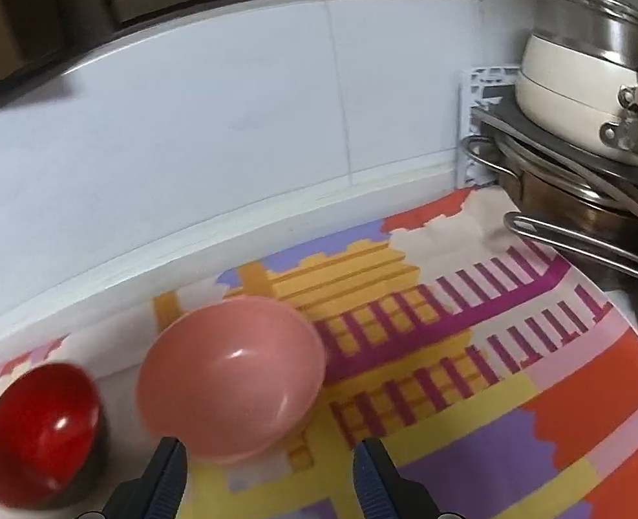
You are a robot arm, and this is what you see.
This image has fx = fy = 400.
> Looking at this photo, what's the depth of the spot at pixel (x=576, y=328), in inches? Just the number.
12
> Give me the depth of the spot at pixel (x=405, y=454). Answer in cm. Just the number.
24
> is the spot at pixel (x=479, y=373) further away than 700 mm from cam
No.
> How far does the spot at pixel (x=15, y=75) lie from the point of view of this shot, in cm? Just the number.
23
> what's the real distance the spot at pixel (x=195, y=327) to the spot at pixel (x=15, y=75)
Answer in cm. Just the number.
27
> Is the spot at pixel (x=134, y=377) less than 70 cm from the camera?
Yes.
